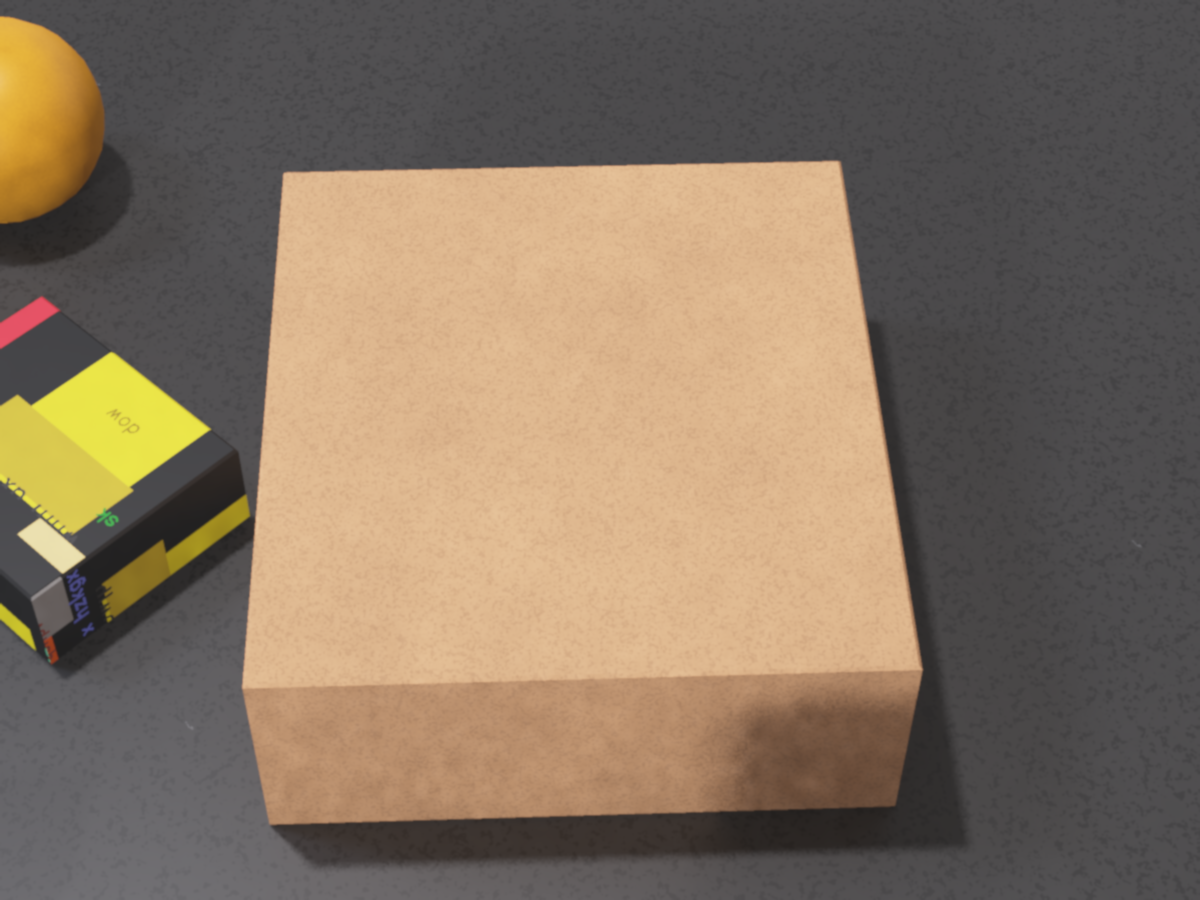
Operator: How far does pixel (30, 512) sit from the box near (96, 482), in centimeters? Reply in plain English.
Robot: Around 1.9 centimeters, point to point.
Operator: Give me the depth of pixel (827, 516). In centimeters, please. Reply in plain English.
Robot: The depth is 53.5 centimeters.
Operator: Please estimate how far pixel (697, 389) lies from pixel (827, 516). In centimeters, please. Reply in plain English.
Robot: Roughly 5.1 centimeters.
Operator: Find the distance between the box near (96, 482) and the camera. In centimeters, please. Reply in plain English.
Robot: Roughly 58.1 centimeters from the viewpoint.
